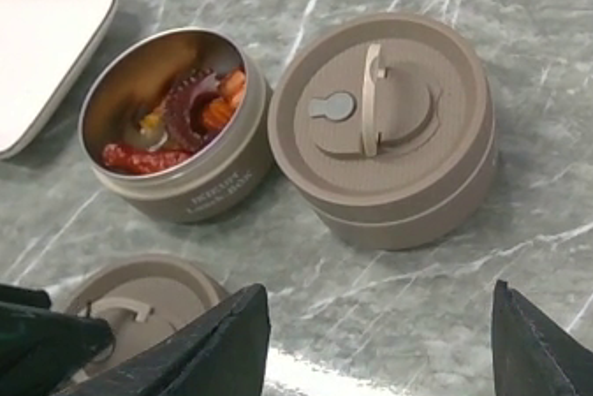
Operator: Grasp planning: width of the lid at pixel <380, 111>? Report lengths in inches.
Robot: 4.4 in.
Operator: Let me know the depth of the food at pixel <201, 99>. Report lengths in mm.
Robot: 421 mm.
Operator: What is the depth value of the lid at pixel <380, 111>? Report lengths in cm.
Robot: 35.0 cm.
